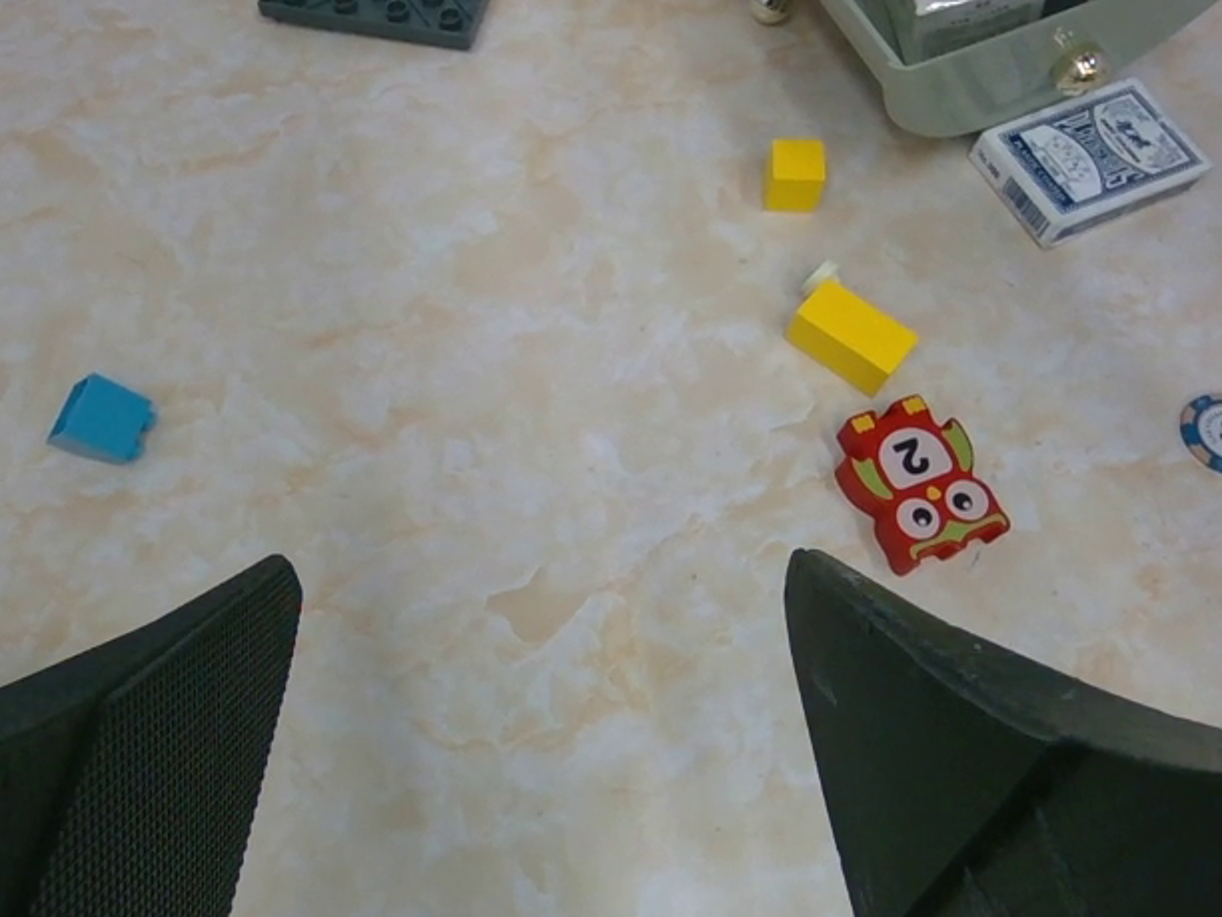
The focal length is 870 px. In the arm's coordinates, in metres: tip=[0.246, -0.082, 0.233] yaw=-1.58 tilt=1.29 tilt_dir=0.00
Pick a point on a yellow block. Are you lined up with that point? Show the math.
Yellow block: pixel (793, 180)
Going straight down, the gripper lands at: (566, 731)
Gap right in the image ~ 0.115 m
Gap up in the image ~ 0.254 m
Image right, in the arm's axes = (cos(yaw), sin(yaw)) = (cos(-1.58), sin(-1.58)) = (-0.009, -1.000)
Image up, in the arm's axes = (-sin(yaw), cos(yaw)) = (1.000, -0.009)
Move = gap right * image right + gap up * image up = 0.115 * (-0.009, -1.000) + 0.254 * (1.000, -0.009) = (0.253, -0.117) m
New position = tip + move = (0.246, -0.082) + (0.253, -0.117) = (0.499, -0.199) m
Length of the move = sqrt(0.253**2 + (-0.117)**2) = 0.279 m
Lined up (within 0.02 m)? 0.279 >= 0.02, so no
